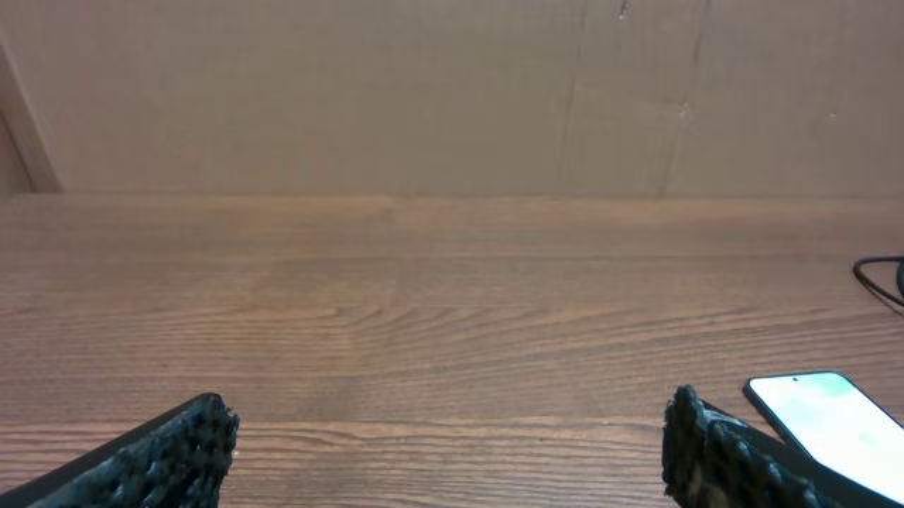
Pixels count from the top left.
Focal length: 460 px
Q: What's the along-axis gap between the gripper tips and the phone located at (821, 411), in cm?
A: about 15.4 cm
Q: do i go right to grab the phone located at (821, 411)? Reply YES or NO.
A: YES
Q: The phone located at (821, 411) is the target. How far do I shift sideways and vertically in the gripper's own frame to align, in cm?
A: right 24.4 cm / down 15.3 cm
